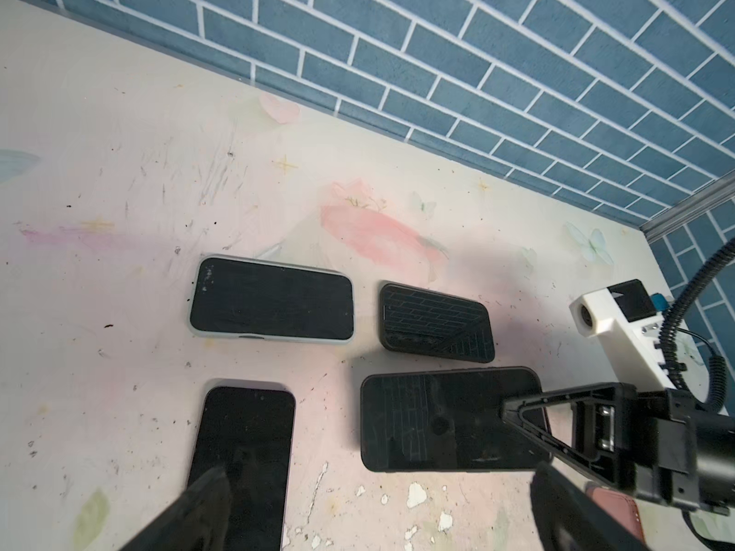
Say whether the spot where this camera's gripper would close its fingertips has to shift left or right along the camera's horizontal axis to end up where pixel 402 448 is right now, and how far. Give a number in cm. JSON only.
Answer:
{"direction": "right", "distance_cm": 2.6}

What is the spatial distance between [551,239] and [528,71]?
9.83 inches

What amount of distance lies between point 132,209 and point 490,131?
51.5cm

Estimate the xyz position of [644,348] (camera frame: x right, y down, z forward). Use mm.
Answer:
(198, 49, 209)

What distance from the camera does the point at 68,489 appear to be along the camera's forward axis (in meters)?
0.203

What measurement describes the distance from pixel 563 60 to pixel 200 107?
48.8cm

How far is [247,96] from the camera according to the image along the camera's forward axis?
431mm

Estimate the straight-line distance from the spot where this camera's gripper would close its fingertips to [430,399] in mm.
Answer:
175

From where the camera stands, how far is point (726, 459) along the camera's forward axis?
16.8 centimetres

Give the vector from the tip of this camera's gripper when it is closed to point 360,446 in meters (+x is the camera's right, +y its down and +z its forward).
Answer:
(-0.008, 0.077, 0.162)

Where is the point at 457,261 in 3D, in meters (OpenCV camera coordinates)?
(0.127, -0.015, 0.430)

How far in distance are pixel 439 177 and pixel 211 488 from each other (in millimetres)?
494

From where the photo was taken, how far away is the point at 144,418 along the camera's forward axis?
0.235 metres

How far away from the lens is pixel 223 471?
227 millimetres

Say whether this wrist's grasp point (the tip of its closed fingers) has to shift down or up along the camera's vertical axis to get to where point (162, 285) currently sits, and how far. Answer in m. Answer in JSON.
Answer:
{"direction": "up", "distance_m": 0.049}

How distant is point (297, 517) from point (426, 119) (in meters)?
0.523

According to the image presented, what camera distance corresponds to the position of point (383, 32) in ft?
1.390

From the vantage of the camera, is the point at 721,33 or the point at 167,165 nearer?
the point at 167,165

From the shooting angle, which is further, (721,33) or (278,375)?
(721,33)

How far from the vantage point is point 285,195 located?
38.0cm

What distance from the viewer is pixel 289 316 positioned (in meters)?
0.298

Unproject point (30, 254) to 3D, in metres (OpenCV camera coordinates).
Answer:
(-0.272, -0.016, 0.262)

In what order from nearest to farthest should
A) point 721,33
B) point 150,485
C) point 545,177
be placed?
point 150,485 < point 721,33 < point 545,177

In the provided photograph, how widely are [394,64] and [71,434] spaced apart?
0.509m

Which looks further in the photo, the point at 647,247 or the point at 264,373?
the point at 647,247

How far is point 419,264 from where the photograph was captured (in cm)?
40.3

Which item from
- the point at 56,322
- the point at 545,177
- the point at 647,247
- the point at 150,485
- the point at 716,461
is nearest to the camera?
the point at 716,461
